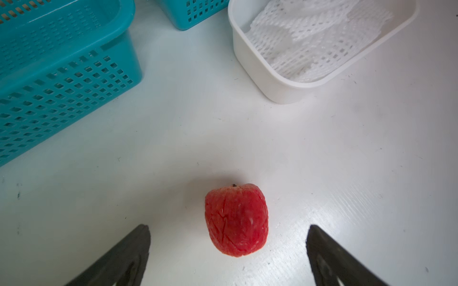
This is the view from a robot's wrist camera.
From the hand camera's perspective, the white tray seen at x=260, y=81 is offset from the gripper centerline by 2.3 in up.
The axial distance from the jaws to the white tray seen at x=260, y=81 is 6.6 in.
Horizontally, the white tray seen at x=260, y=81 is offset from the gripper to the right.
